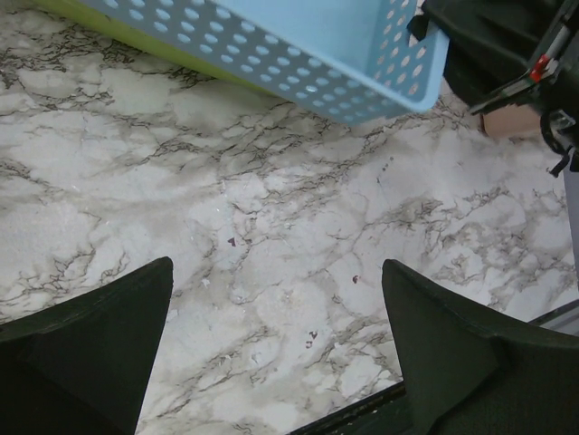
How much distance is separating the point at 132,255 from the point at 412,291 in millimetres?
269

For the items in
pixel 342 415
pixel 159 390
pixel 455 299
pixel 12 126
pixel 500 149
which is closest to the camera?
pixel 455 299

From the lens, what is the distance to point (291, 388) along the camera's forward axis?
374 mm

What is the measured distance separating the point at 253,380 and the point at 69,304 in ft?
0.973

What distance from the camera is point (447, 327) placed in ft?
0.286

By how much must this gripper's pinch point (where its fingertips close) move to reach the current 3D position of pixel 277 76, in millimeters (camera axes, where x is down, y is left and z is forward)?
(-118, 4, 93)

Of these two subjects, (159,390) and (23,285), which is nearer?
(23,285)

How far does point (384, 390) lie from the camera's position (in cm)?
42.5

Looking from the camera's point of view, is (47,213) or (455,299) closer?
(455,299)

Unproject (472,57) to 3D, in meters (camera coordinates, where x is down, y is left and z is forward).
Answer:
(-0.117, -0.129, 0.251)

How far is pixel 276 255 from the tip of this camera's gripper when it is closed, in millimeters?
223

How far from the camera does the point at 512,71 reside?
0.242 metres

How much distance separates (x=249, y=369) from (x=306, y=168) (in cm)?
21.7

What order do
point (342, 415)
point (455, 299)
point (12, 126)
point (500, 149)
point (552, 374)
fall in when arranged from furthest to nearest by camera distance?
1. point (500, 149)
2. point (342, 415)
3. point (12, 126)
4. point (455, 299)
5. point (552, 374)

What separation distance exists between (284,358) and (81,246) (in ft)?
0.728

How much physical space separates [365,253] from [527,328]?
343 millimetres

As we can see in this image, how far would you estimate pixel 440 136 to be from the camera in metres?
0.478

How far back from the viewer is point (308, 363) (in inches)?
15.07

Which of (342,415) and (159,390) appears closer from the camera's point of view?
(159,390)

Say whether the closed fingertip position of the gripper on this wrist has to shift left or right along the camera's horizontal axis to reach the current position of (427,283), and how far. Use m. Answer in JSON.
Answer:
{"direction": "right", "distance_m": 0.049}

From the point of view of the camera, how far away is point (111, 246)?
30.5 centimetres

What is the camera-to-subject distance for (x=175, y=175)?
330mm

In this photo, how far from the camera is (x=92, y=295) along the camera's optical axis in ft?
0.329

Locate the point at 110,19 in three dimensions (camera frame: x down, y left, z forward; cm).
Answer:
(-14.4, 12.9, 24.9)

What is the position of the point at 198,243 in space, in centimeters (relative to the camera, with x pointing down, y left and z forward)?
(2.0, 8.9, 33.7)

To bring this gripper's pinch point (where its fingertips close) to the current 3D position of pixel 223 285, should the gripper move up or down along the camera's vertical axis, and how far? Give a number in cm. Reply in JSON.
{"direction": "down", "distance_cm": 4.3}

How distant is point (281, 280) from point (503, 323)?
0.985 feet
